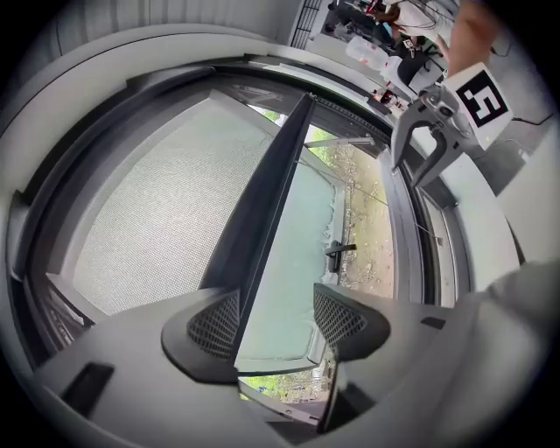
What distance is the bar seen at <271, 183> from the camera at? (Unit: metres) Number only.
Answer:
0.146
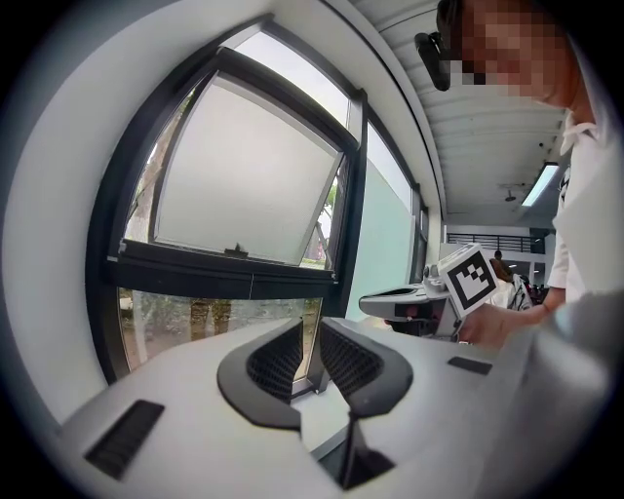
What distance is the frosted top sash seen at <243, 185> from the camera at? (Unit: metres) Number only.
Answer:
0.621
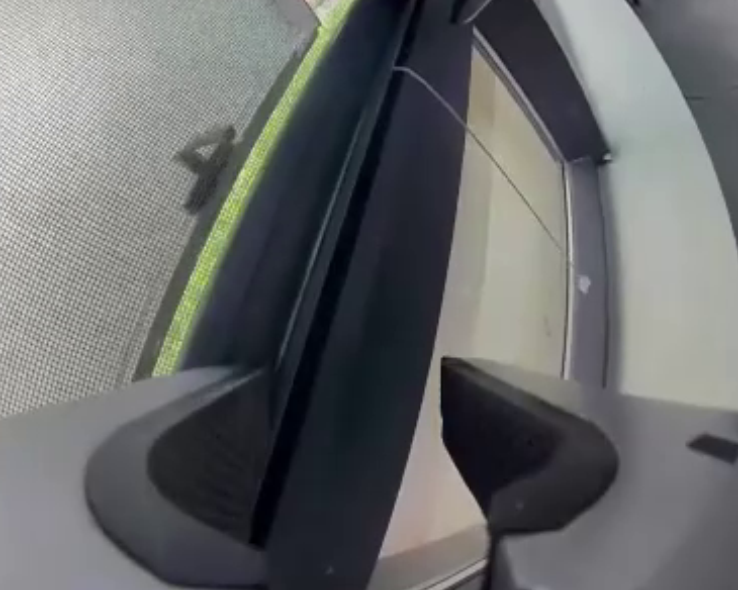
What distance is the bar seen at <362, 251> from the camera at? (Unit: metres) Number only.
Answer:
0.123
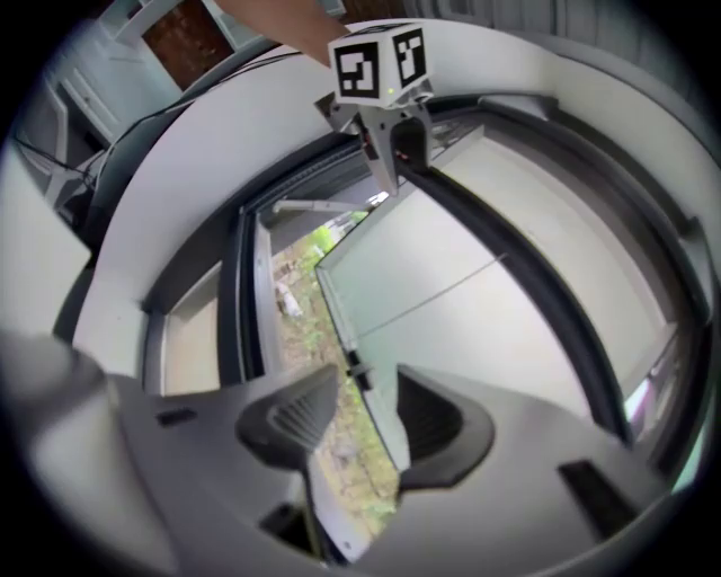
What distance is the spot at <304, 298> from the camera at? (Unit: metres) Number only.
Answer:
1.909
